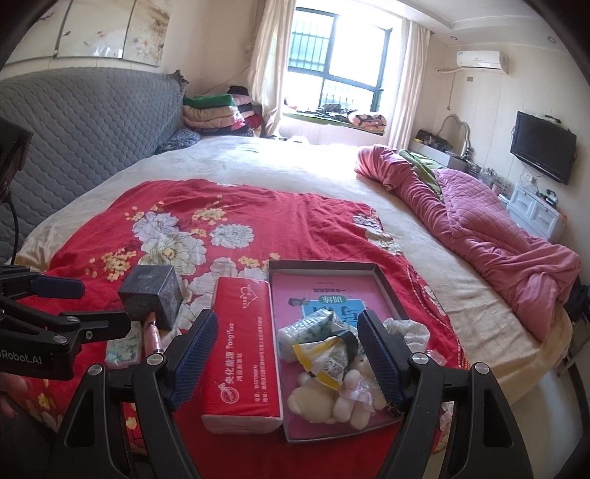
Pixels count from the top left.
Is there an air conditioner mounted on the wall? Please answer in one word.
Yes
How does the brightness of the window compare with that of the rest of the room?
The window is very bright and appears overexposed compared with the rest of the room.
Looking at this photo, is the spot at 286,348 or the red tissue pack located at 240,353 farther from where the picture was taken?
The spot at 286,348.
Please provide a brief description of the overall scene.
The photo shows a bedroom in which a large bed is covered with a pale sheet and a red floral cloth. Several items, including a red box and an open tray holding packets and plush toys, rest on the cloth in front of black gripper jaws. A curtained window, a wall-mounted television and an air conditioner are visible in the background.
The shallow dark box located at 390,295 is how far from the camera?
Approx. 15.4 inches.
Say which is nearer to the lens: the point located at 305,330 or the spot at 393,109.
The point located at 305,330.
